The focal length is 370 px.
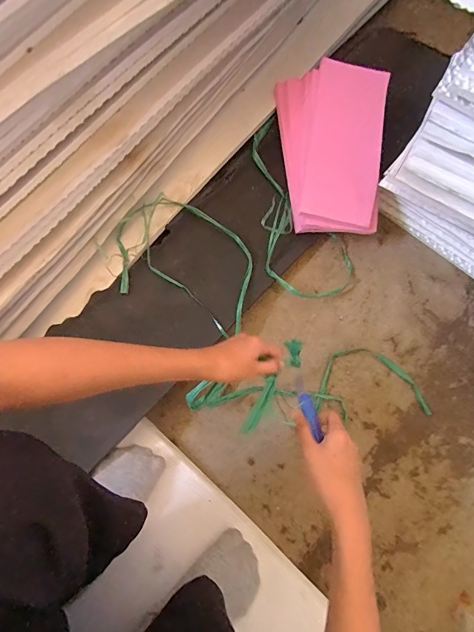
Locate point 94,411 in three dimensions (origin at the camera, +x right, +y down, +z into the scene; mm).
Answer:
(-195, 131, 509)

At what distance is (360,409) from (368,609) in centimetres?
31.8

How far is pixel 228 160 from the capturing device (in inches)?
25.35

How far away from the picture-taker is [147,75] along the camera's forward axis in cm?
56.0

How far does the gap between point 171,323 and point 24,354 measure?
1.027ft

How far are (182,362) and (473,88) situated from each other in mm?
420

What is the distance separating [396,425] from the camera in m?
0.592

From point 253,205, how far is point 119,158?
0.229 m

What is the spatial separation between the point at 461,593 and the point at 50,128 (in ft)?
2.883

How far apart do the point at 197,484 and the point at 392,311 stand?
421mm

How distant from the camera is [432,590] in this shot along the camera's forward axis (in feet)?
1.778

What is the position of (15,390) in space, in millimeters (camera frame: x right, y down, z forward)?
(-158, 53, 265)

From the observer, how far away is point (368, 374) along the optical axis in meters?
0.614

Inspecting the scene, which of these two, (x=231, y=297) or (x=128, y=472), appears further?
(x=231, y=297)

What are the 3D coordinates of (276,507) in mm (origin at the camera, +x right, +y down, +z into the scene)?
(61, 295, 577)

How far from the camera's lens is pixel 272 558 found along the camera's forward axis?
0.552 meters

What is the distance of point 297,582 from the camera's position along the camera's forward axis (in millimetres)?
538

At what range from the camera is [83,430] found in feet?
1.652

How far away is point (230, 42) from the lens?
56.9 centimetres

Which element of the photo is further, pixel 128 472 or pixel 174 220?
pixel 174 220

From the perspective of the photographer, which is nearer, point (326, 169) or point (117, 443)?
point (117, 443)
